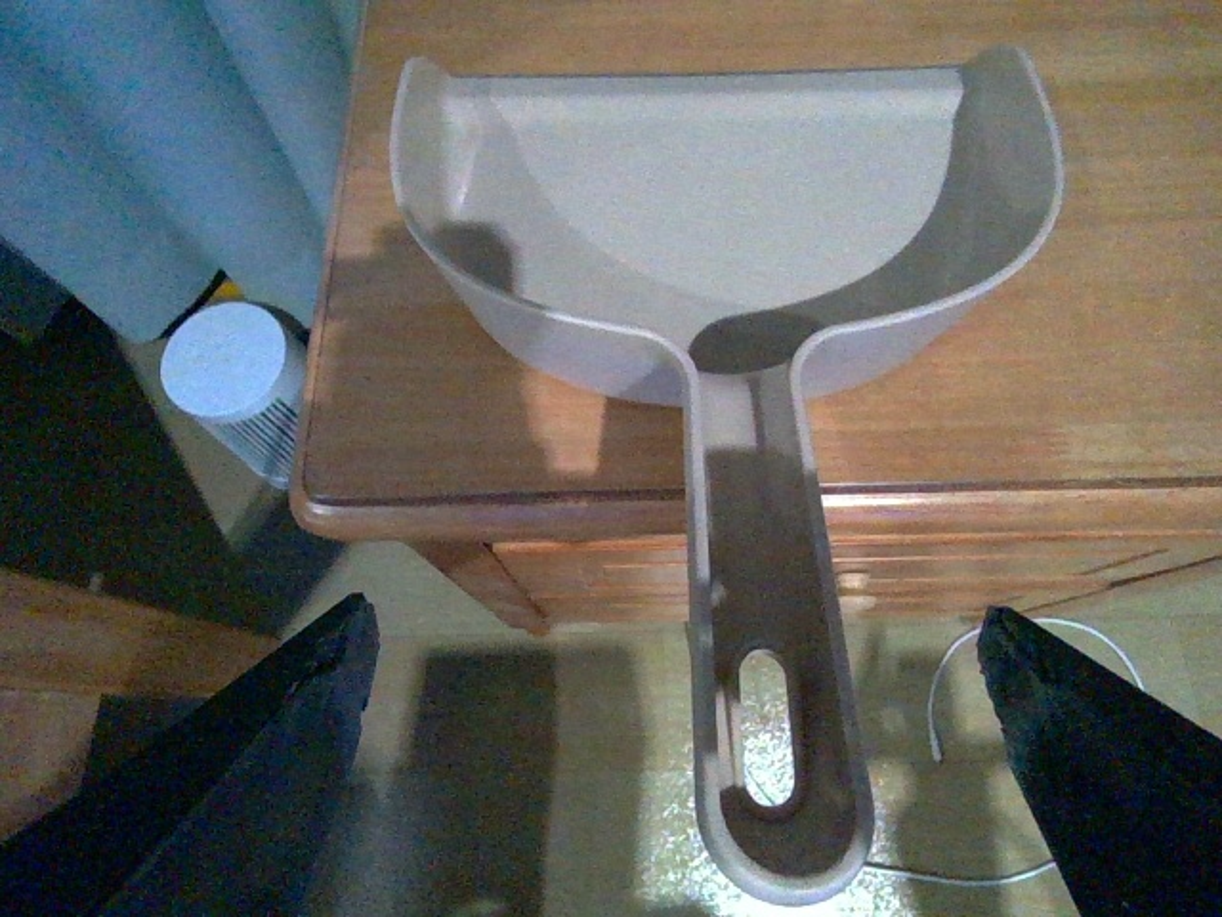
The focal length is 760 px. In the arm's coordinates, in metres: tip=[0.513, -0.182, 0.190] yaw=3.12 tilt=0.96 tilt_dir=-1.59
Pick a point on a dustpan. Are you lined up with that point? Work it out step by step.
Dustpan: pixel (732, 247)
Where the gripper would land if lowered straight down: (604, 791)
Gap right in the image ≈ 0.037 m
Gap up in the image ≈ 0.176 m
Image right, in the arm's axes = (cos(yaw), sin(yaw)) = (cos(3.12), sin(3.12)) = (-1.000, 0.022)
Image up, in the arm's axes = (-sin(yaw), cos(yaw)) = (-0.022, -1.000)
Move = gap right × image right + gap up × image up = 0.037 × (-1.000, 0.022) + 0.176 × (-0.022, -1.000) = (-0.041, -0.175) m
Goal = tip + move = (0.513, -0.182) + (-0.041, -0.175) = (0.472, -0.357) m
Length of the move = √((-0.041)² + (-0.175)²) = 0.180 m
Lined up (within 0.02 m)? 0.180 ≥ 0.02, so no
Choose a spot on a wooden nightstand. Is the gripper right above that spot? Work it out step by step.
Wooden nightstand: pixel (1033, 467)
Where the gripper would land if lowered straight down: (604, 791)
Gap right in the image ≈ 0.137 m
Gap up in the image ≈ 0.088 m
Image right, in the arm's axes = (cos(yaw), sin(yaw)) = (cos(3.12), sin(3.12)) = (-1.000, 0.022)
Image up, in the arm's axes = (-sin(yaw), cos(yaw)) = (-0.022, -1.000)
Move = gap right × image right + gap up × image up = 0.137 × (-1.000, 0.022) + 0.088 × (-0.022, -1.000) = (-0.139, -0.085) m
Goal = tip + move = (0.513, -0.182) + (-0.139, -0.085) = (0.374, -0.267) m
Length of the move = √((-0.139)² + (-0.085)²) = 0.163 m
Lined up (within 0.02 m)? 0.163 ≥ 0.02, so no
